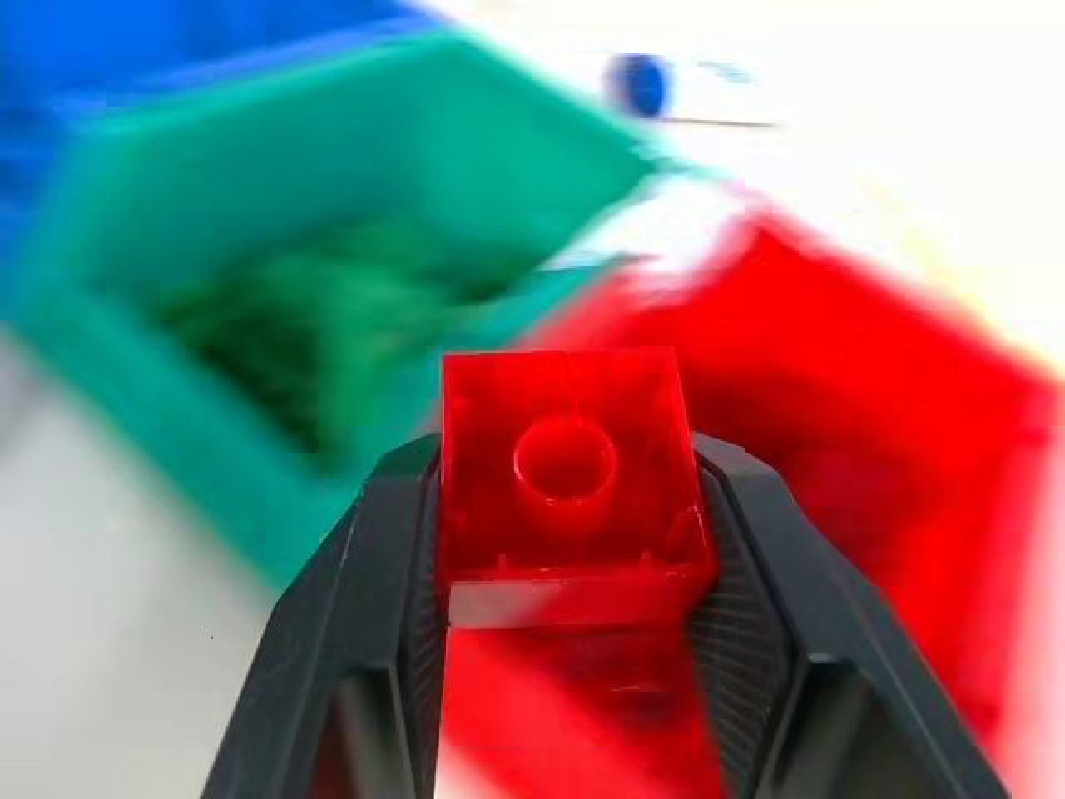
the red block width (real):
30 mm
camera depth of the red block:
84 mm
